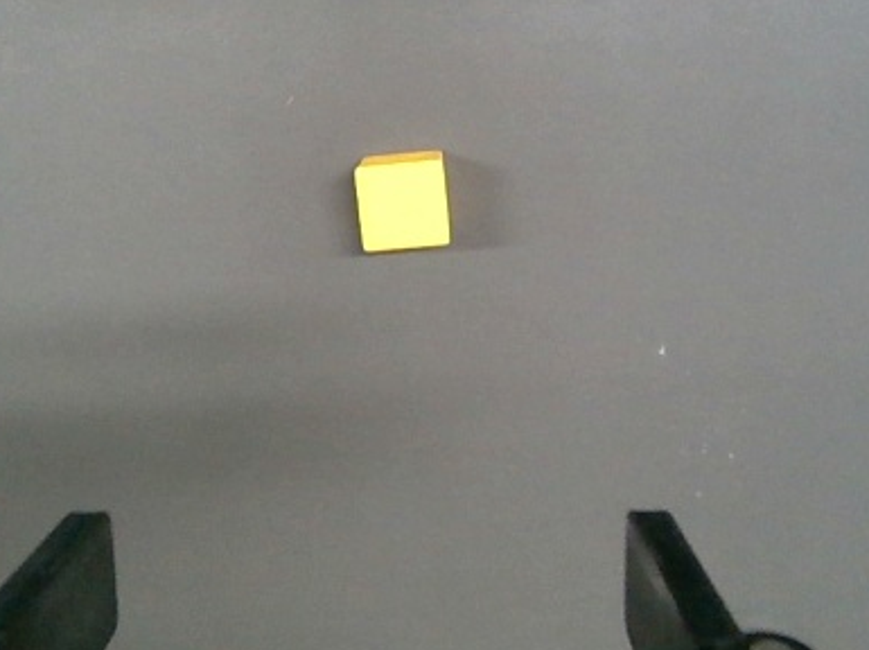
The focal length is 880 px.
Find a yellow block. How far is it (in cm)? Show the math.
Location: (400, 190)
Opposite edges: (398, 155), (406, 249)
Apparent size = sqrt((406 - 398)**2 + (249 - 155)**2) = 94 px
True size ~ 5.4 cm
Depth = focal length * true size / apparent size = 880 * 5.4 / 94 = 50.6 cm
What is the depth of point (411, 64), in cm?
53.4
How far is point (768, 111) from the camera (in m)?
0.53
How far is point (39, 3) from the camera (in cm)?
53.6
